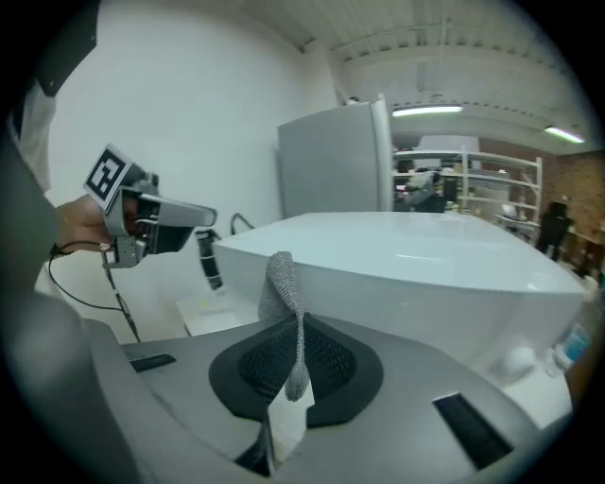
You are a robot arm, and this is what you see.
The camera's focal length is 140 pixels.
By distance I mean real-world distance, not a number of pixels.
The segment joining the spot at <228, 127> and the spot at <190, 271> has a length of 75 cm.
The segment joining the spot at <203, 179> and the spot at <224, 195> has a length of 13 cm.
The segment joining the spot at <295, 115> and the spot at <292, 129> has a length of 54 cm.
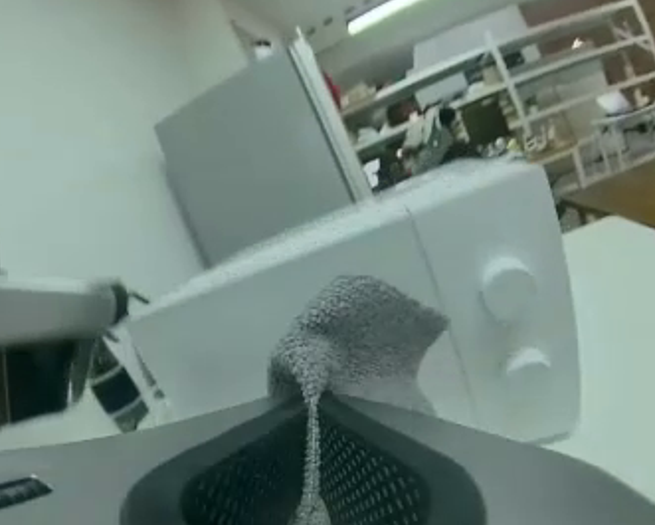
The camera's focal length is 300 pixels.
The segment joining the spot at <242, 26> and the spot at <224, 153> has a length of 125 cm.
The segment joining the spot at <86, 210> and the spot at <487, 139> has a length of 308 cm.
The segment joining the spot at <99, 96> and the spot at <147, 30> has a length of 59 cm.
